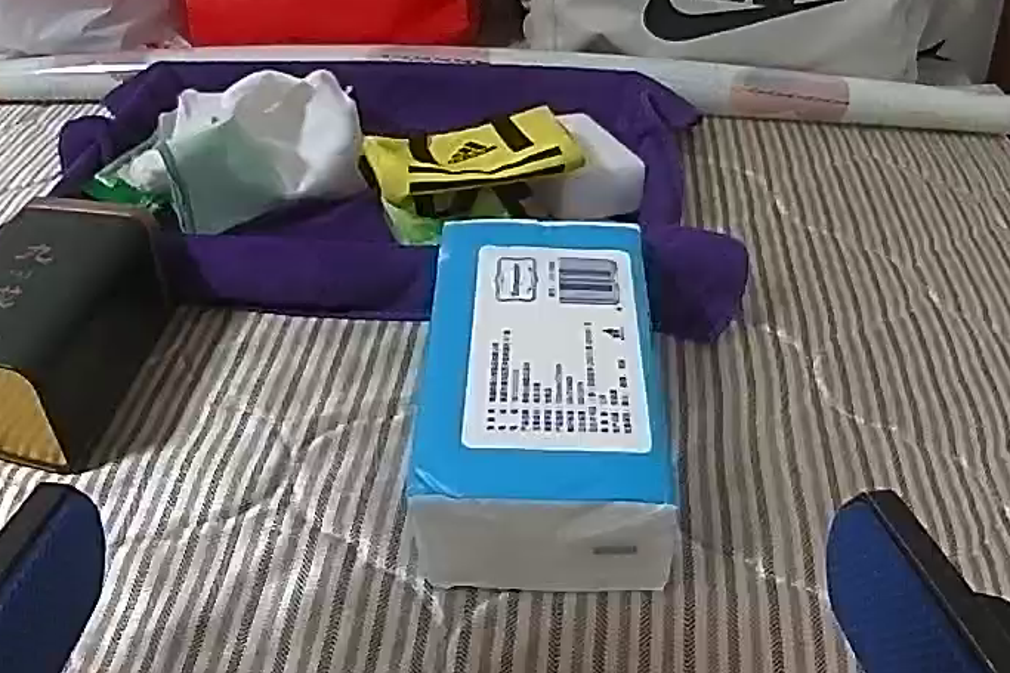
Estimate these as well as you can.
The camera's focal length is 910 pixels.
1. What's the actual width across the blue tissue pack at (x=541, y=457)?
8.8 cm
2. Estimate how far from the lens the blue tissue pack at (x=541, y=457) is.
29.4 cm
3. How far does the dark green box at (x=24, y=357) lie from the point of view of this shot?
33.2 cm
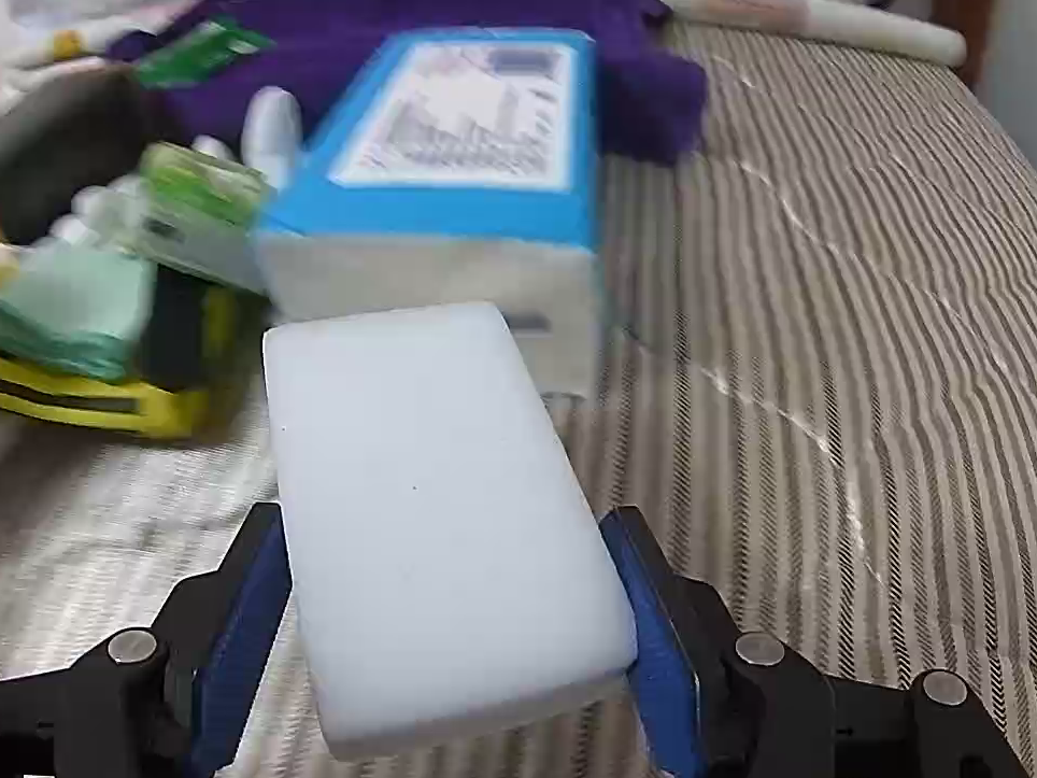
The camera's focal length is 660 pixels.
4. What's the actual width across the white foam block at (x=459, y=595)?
4.9 cm
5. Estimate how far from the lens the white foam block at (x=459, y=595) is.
9.4 cm
